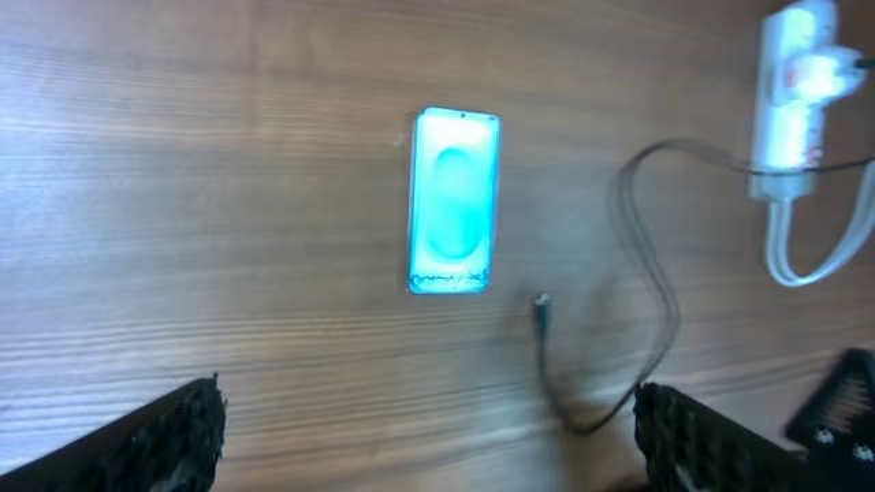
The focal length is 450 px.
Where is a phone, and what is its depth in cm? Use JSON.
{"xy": [457, 135], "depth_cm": 35.7}
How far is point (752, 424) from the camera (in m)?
0.549
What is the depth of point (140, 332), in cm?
29.9
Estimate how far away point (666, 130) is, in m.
0.448
